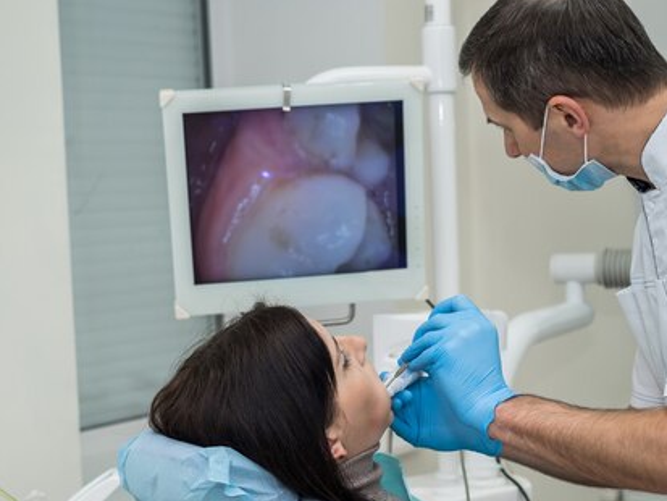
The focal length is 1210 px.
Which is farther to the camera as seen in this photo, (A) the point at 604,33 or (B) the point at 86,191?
(B) the point at 86,191

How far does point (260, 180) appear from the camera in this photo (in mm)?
2025

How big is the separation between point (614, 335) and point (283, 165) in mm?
1367

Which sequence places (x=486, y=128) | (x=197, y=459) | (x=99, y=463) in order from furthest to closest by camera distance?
1. (x=486, y=128)
2. (x=99, y=463)
3. (x=197, y=459)

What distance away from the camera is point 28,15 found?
2.15m

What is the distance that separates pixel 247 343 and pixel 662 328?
0.56 metres

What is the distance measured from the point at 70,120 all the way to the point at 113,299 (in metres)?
0.42

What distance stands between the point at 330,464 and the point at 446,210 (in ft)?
2.86

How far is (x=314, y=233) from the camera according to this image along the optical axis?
6.76 feet

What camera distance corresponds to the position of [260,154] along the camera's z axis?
2.03 m

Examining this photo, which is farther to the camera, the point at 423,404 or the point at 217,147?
the point at 217,147

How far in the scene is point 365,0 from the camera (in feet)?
9.25

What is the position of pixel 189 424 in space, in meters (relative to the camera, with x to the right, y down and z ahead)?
(-0.17, 0.20, 1.42)

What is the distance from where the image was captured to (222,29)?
3.05 m

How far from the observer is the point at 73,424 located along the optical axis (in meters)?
2.23

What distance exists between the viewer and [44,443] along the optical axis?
85.8 inches

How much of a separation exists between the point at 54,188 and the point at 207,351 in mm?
814

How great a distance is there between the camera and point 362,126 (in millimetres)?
2052

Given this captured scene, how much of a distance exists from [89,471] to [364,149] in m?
1.06

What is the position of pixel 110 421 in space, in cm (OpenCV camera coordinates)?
(-52, 39, 280)

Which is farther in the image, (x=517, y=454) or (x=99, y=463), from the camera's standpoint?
(x=99, y=463)

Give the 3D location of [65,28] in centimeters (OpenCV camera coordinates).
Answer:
(-60, -50, 271)

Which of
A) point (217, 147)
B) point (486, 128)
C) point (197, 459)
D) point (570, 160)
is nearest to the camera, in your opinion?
point (197, 459)
